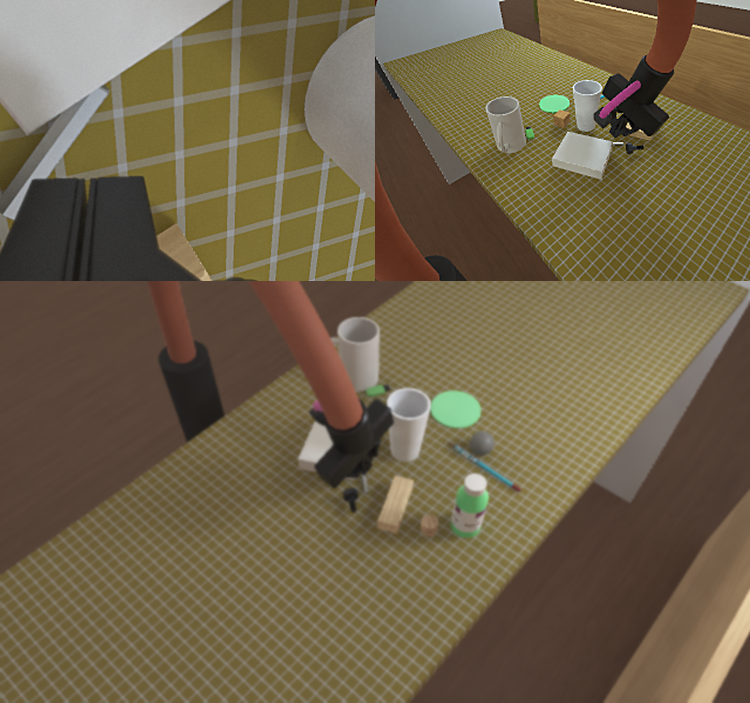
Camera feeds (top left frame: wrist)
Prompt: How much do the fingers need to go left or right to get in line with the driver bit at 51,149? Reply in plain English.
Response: The off-center distance of the driver bit at 51,149 from the gripper centerline is 1.1 cm left.

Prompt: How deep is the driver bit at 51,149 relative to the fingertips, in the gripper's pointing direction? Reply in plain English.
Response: Depth-wise, along the approach, the driver bit at 51,149 lies in front of the fingers by 2.6 cm.

